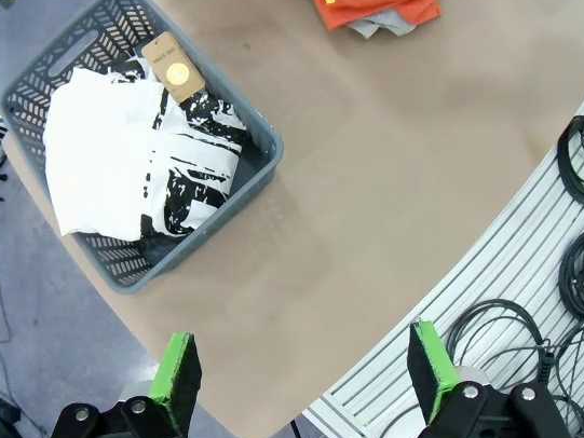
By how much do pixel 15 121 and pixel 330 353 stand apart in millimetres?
490

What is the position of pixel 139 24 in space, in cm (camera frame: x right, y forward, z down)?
(-20.5, 45.1, -25.9)

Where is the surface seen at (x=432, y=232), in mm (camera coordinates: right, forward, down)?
(183, 487, 18)

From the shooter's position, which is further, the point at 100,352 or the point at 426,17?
the point at 100,352

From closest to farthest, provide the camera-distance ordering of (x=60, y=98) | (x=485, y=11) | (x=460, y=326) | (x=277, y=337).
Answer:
(x=60, y=98) < (x=277, y=337) < (x=485, y=11) < (x=460, y=326)

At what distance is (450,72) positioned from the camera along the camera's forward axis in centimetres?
50.1

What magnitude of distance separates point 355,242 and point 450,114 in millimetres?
223

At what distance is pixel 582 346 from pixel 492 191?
0.459m

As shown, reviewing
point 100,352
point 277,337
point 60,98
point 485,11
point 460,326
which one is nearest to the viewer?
point 60,98

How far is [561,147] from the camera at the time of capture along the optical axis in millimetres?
631

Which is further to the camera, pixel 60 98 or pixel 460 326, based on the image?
pixel 460 326

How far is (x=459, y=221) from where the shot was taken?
0.488 m

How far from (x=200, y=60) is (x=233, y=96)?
2.28 inches

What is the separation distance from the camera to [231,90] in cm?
36.7

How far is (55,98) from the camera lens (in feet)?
1.212

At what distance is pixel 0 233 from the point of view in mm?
1357

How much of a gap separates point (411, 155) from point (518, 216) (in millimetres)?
307

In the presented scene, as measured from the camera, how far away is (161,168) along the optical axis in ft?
1.238

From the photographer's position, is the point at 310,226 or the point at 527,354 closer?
the point at 310,226

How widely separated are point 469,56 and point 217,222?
1.410 ft

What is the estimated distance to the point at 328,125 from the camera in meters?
0.494

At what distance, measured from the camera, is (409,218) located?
0.488 m

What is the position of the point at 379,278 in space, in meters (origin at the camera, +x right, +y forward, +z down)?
(0.111, 0.483, 0.076)
